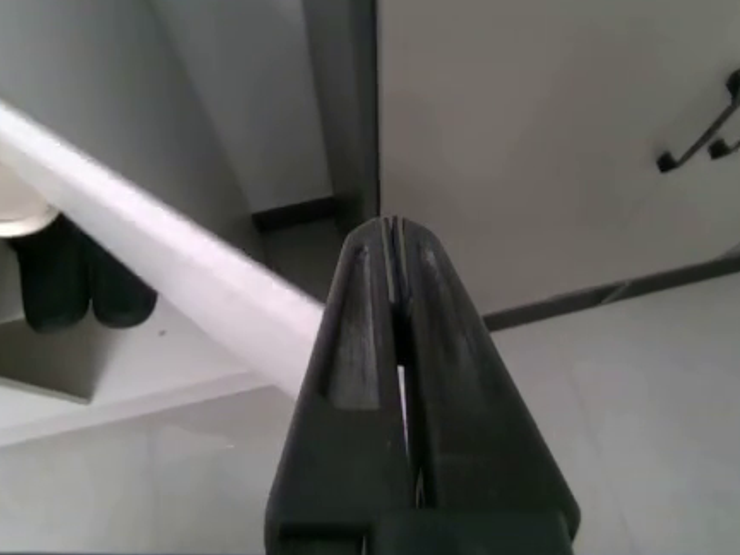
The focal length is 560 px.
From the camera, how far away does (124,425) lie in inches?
40.12

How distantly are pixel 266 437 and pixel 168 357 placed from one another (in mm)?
238

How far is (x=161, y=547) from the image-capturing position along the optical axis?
95.2 cm

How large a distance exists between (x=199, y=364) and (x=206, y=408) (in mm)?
141

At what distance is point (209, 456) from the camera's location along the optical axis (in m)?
1.010

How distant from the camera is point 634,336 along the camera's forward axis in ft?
3.510

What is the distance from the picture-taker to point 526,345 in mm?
1074

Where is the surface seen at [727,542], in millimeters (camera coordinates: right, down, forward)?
(609, 453, 981)

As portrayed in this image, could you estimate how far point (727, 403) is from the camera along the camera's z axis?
103.5cm

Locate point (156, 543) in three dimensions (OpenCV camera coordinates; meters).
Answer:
(-0.373, 0.464, 0.968)

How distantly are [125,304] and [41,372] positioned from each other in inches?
10.71

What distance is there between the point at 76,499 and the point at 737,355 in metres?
1.237

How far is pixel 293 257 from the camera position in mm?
1140

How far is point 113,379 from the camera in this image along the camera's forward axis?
907 mm

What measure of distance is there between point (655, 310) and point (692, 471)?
292 mm

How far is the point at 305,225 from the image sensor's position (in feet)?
3.742

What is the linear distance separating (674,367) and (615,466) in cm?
21.7

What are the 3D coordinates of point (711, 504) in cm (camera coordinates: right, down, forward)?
(59.2, 39.4, 99.5)
